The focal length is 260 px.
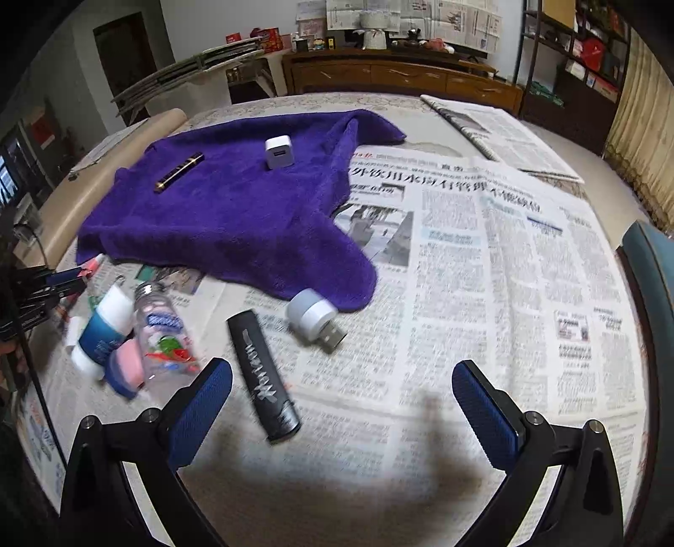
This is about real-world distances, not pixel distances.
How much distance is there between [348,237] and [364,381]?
3.40 inches

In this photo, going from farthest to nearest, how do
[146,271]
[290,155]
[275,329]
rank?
[290,155], [146,271], [275,329]

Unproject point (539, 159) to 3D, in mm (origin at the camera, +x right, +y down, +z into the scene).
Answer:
(288, -186, 262)

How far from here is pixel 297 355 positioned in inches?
5.78

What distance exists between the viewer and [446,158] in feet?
0.828

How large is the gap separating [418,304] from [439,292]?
1.8cm

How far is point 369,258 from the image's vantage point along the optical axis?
0.593ft

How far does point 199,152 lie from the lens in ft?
0.920

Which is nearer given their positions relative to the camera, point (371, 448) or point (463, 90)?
point (371, 448)

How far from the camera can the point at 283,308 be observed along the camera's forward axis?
0.164 metres

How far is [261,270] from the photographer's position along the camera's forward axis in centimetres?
15.9

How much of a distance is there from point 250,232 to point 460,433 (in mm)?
170

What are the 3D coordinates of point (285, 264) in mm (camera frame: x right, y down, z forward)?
(-34, -14, 154)

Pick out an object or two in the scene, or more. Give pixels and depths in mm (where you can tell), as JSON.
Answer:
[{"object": "clear candy bottle", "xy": [164, 328]}, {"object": "black lighter", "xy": [263, 370], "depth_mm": 132}, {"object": "grey USB light", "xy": [314, 318], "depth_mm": 136}]

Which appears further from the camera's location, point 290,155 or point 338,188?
point 290,155

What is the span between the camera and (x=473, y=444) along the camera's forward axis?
110 mm

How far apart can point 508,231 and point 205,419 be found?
244 mm

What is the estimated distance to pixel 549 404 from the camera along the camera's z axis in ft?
0.370
